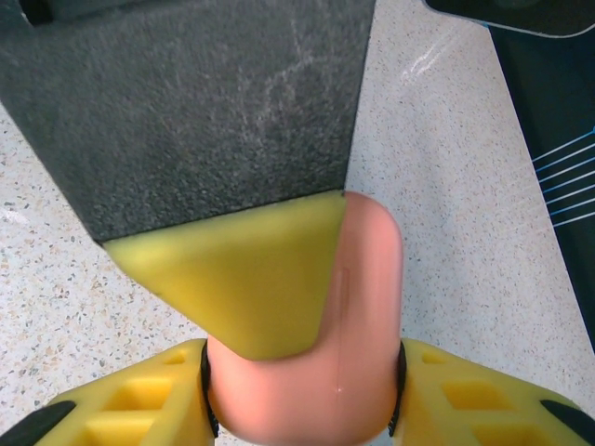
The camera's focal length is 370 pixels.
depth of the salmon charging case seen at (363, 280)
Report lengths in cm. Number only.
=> 8
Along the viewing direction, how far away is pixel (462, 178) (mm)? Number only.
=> 471
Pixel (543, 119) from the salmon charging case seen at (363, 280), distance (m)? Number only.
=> 0.65
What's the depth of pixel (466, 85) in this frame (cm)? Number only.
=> 55
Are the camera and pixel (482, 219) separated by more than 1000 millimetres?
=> Nope
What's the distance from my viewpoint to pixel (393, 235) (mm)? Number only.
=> 79
